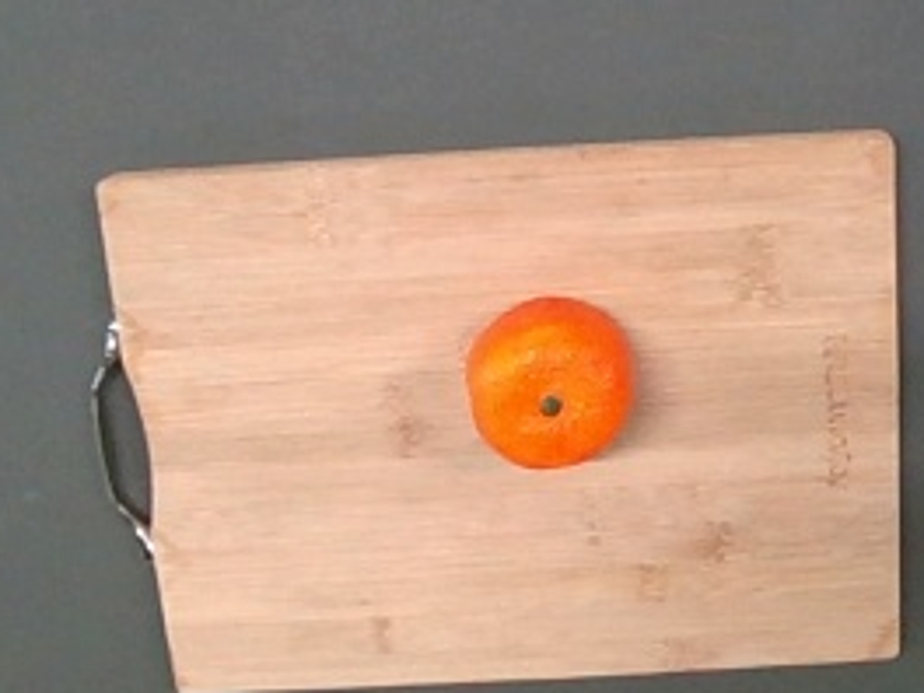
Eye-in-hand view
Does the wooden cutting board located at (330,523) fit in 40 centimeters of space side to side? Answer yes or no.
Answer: Yes.
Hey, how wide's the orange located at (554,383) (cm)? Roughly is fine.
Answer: About 7 centimeters.
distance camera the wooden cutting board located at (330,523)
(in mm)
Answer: About 595 millimeters.
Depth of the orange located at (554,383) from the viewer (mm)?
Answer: About 524 millimeters.
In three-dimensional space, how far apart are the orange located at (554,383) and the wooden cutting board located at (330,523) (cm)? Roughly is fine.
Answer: About 14 centimeters.
